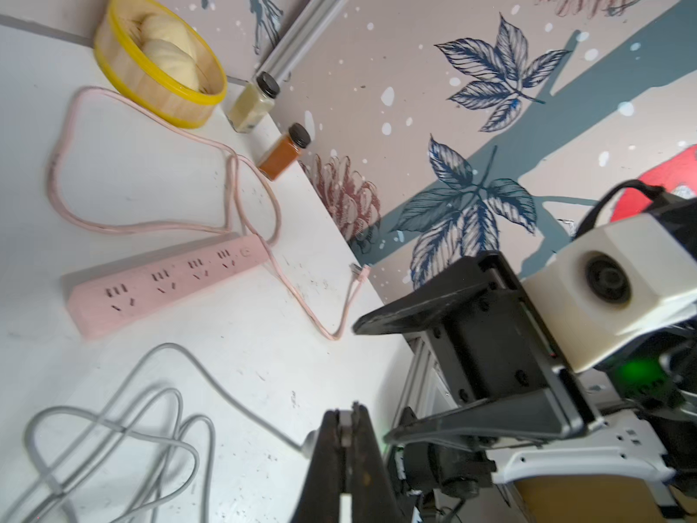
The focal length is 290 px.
The estimated depth of the long pink power strip at [167, 285] from the camera is 300 millimetres.
The real-world distance between the long pink power strip at [167, 285] and pixel [306, 399] is approximately 234 millimetres.
The camera sees pixel [644, 318] at a depth of 111 millimetres.
